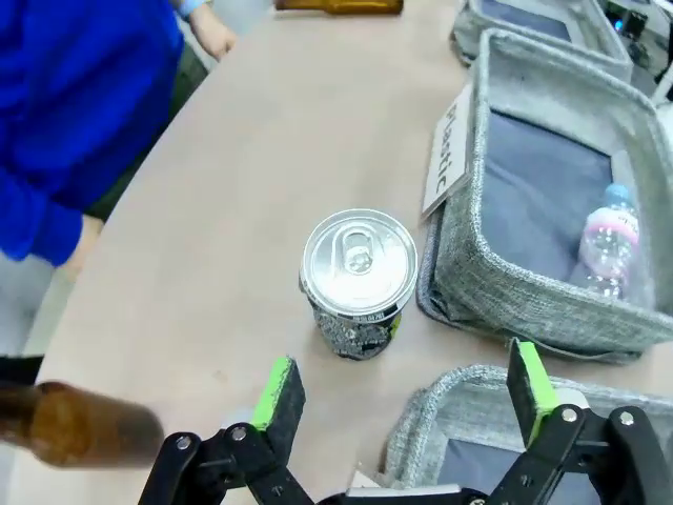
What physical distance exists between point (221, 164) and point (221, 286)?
0.447 feet

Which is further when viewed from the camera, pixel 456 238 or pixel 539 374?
pixel 456 238

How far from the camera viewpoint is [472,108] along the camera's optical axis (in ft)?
0.93

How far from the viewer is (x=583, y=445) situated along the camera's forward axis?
0.08 metres

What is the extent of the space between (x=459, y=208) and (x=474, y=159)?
0.125 feet

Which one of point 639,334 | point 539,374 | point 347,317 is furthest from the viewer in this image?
point 639,334

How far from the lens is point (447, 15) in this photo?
50.1cm

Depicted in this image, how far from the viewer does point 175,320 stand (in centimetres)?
30.0

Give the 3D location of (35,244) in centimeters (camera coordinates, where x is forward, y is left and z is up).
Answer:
(35.1, 35.7, 1.6)

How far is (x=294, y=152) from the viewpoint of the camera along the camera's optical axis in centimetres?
37.5

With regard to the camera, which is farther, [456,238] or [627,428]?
[456,238]

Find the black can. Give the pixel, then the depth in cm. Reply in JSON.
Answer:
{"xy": [358, 279], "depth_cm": 17.3}

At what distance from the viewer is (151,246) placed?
333mm

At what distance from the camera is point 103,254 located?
0.33m

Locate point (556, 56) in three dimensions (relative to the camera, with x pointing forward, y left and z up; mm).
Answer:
(312, -229, 210)

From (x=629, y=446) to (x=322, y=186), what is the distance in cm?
32.2

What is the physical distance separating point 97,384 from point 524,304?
1.109ft

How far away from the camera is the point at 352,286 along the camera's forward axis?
6.78 inches
